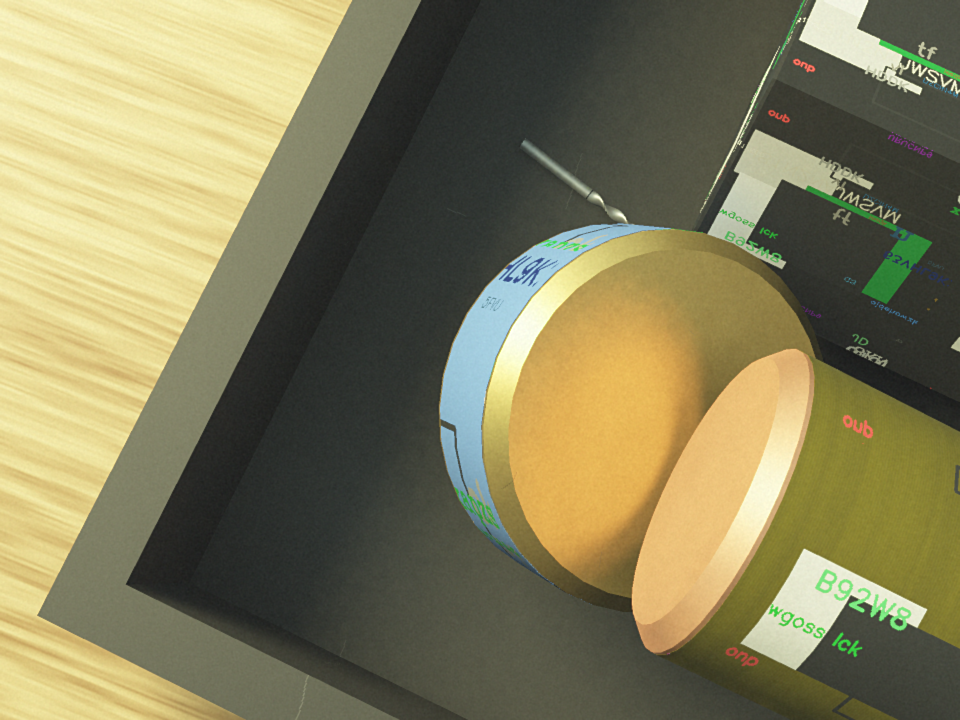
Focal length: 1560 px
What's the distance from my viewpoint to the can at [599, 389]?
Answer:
33.1 cm.
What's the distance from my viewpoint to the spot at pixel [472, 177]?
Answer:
41.6 cm.
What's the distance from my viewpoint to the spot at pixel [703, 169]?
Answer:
41.6 cm.
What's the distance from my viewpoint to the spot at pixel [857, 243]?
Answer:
34.8 cm.
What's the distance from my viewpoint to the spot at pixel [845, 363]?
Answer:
40.8 cm.
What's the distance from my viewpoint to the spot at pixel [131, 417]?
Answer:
41.0 cm.
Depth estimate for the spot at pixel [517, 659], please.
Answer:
39.8 cm.
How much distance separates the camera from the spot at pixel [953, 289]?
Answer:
34.7 cm.
